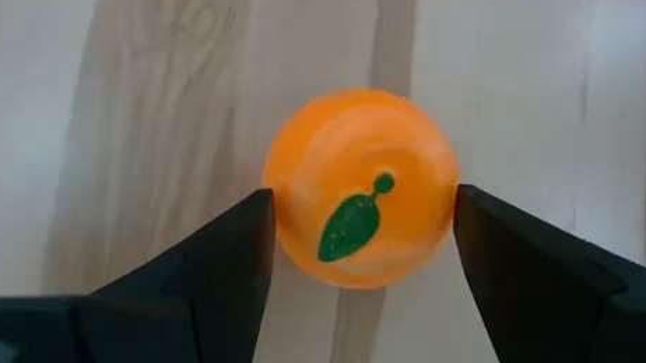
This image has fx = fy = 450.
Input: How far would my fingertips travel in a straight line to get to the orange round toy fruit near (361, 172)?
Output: around 1.0 cm
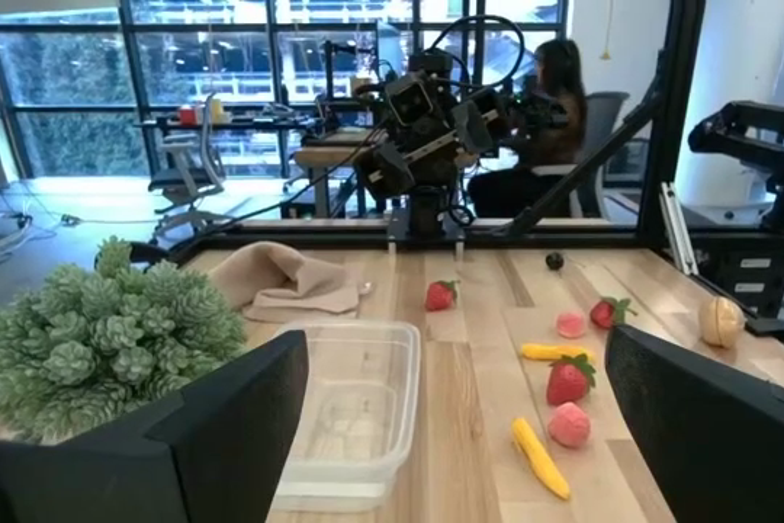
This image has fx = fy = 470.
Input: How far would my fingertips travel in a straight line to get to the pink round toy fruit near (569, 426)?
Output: around 26.5 cm
